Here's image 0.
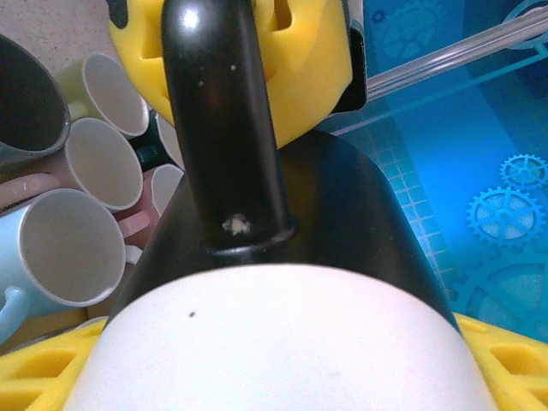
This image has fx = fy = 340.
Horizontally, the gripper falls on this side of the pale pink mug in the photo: right
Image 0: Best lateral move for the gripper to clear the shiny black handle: right.
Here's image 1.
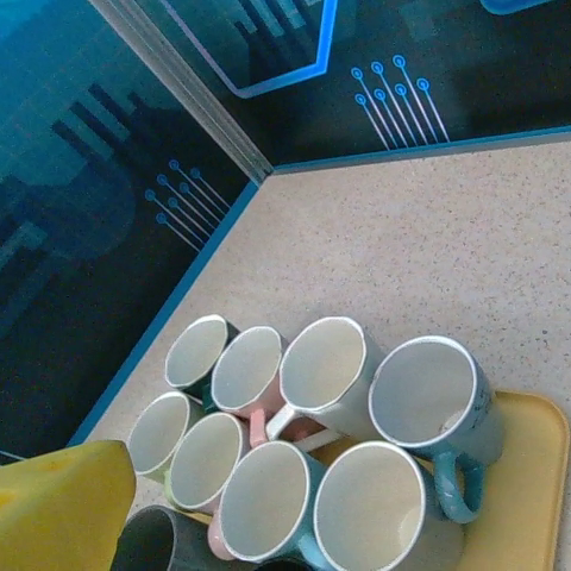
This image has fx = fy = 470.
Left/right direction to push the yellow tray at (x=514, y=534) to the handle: left.
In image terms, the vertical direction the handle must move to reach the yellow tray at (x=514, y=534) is down.
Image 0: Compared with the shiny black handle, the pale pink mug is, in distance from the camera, farther.
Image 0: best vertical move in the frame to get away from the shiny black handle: down
